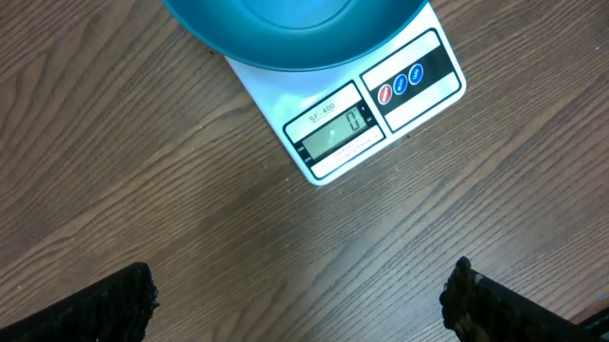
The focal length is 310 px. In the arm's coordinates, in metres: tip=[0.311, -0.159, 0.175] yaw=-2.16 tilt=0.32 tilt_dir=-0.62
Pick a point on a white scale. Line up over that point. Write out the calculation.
White scale: at (341, 109)
Where the gripper would land: (302, 180)
Error right in the picture ≈ 0.031 m
Error up in the picture ≈ 0.062 m
Picture right, in the arm's axes = (cos(yaw), sin(yaw)) = (cos(-2.16), sin(-2.16)) = (-0.556, -0.831)
Picture up, in the arm's axes = (-sin(yaw), cos(yaw)) = (0.831, -0.556)
Move = error right × picture right + error up × picture up = 0.031 × (-0.556, -0.831) + 0.062 × (0.831, -0.556) = (0.034, -0.060) m
Goal = tip + move = (0.311, -0.159) + (0.034, -0.060) = (0.345, -0.219) m
Length of the move = √(0.034² + (-0.060)²) = 0.069 m
Already lined up (within 0.02 m)? 0.069 ≥ 0.02, so no
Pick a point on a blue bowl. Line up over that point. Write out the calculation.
Blue bowl: at (280, 34)
Where the gripper would land: (302, 180)
Error right in the picture ≈ -0.017 m
Error up in the picture ≈ 0.116 m
Picture right, in the arm's axes = (cos(yaw), sin(yaw)) = (cos(-2.16), sin(-2.16)) = (-0.556, -0.831)
Picture up, in the arm's axes = (-sin(yaw), cos(yaw)) = (0.831, -0.556)
Move = error right × picture right + error up × picture up = -0.017 × (-0.556, -0.831) + 0.116 × (0.831, -0.556) = (0.106, -0.050) m
Goal = tip + move = (0.311, -0.159) + (0.106, -0.050) = (0.417, -0.209) m
Length of the move = √(0.106² + (-0.050)²) = 0.117 m
Already lined up (within 0.02 m)? 0.117 ≥ 0.02, so no
